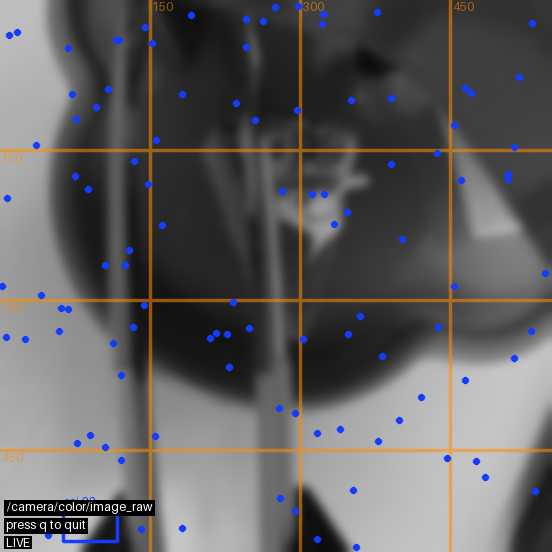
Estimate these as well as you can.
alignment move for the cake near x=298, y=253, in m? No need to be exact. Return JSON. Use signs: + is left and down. {"left_m": -0.03, "down_m": -0.04}
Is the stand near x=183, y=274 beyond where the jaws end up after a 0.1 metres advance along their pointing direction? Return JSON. {"answer": false}
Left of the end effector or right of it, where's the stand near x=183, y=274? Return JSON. {"answer": "left"}
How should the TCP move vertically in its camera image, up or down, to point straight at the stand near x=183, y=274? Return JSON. {"answer": "up"}
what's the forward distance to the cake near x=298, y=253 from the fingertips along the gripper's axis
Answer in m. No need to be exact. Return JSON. {"answer_m": 0.06}
